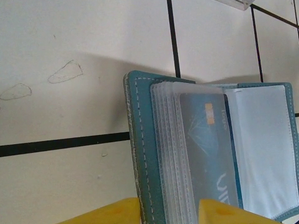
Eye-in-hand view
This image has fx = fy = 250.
the surface at (283, 190) camera depth (centimetres) = 17.0
Euclidean the surface at (169, 1)–the surface at (46, 197) (centimetres) = 12.4
dist the surface at (170, 98) to the surface at (76, 159) (centimetres) = 4.6
depth at the surface at (170, 98) (centimetres) = 10.3
